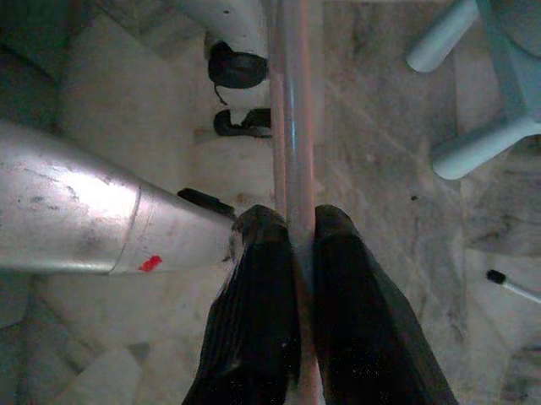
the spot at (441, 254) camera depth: 76.3cm
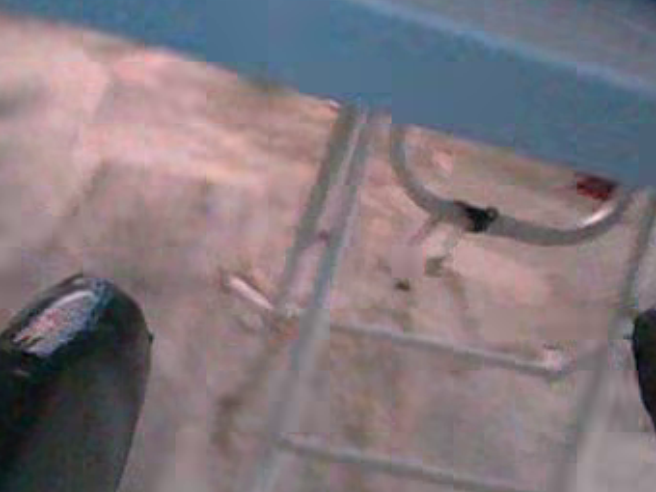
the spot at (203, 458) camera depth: 99.0cm
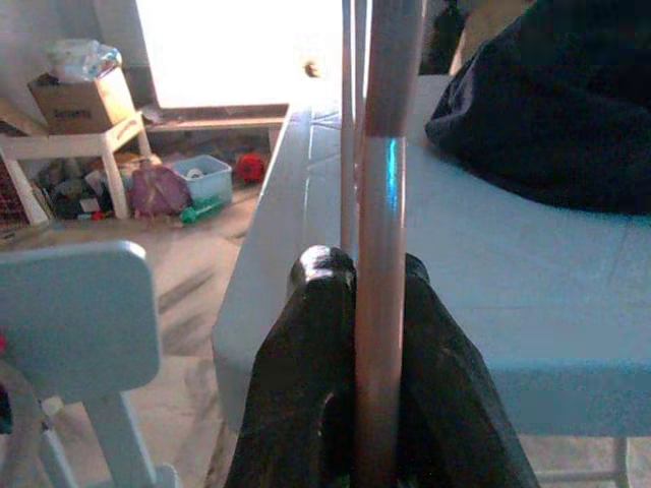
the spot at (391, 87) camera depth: 6.0cm
